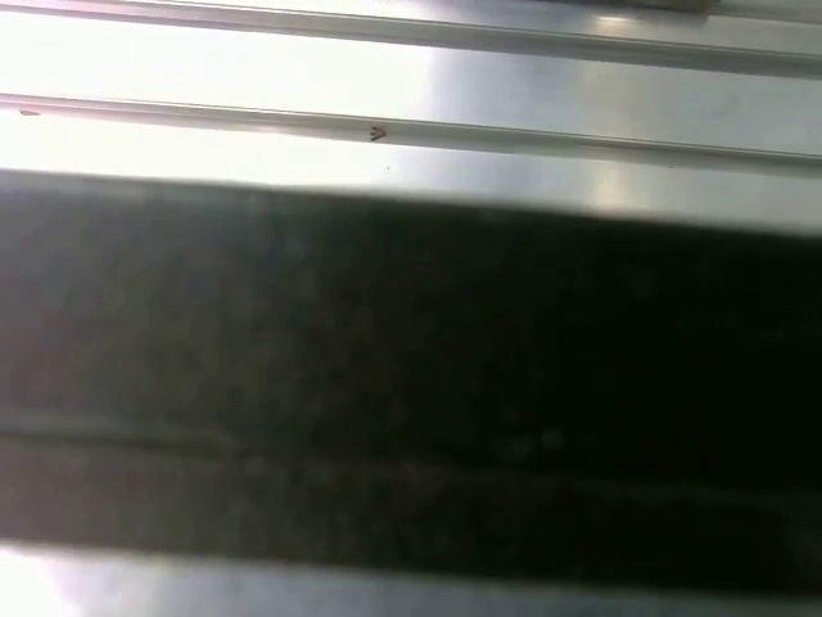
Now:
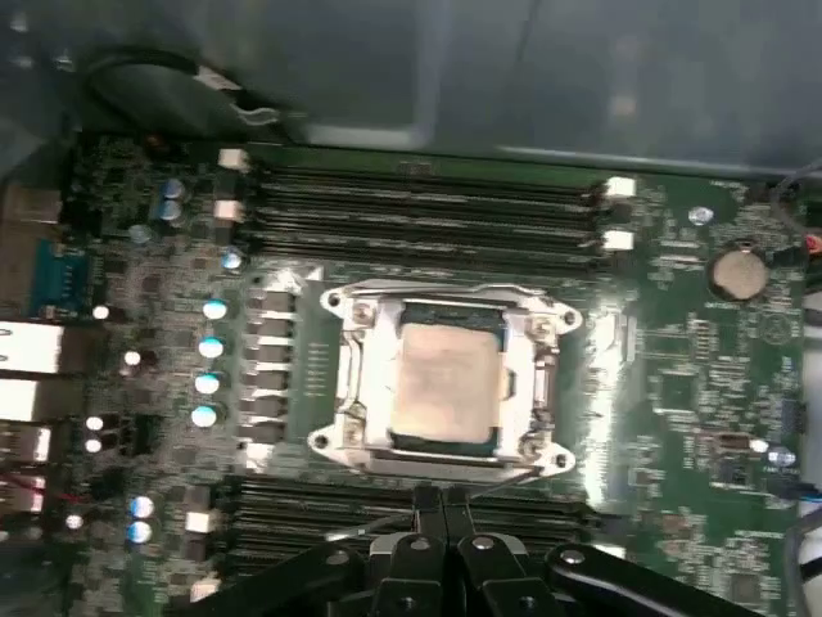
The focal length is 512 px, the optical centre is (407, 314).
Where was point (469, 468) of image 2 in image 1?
out of view
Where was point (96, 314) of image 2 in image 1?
out of view
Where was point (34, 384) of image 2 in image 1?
out of view
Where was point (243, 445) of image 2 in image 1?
out of view
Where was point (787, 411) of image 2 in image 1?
out of view
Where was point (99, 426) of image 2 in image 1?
out of view
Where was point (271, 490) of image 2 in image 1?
out of view
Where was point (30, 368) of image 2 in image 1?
out of view
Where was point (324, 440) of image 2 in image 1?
out of view
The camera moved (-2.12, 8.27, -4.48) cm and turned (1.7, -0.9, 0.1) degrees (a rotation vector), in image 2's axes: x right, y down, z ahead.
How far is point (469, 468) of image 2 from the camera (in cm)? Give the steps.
In image 1: out of view, so can't triangulate
Depth ~ 19.8 cm
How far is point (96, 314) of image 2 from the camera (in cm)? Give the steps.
In image 1: out of view, so can't triangulate
Depth ~ 19.2 cm
